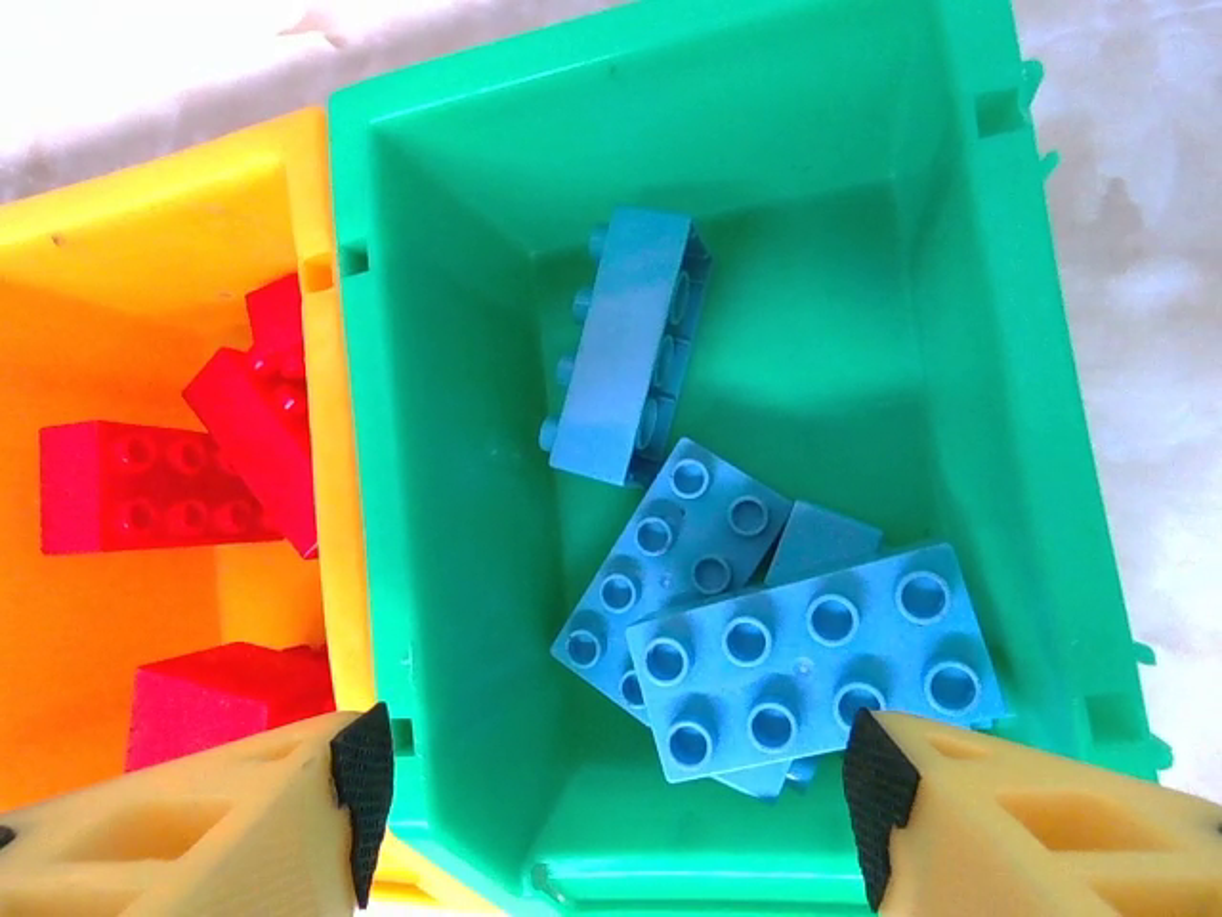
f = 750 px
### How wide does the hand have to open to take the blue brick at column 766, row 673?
3.1 centimeters.

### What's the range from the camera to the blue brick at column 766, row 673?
14.1 centimeters.

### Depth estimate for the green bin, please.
18.6 centimeters.

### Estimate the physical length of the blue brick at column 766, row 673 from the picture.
6.3 centimeters.

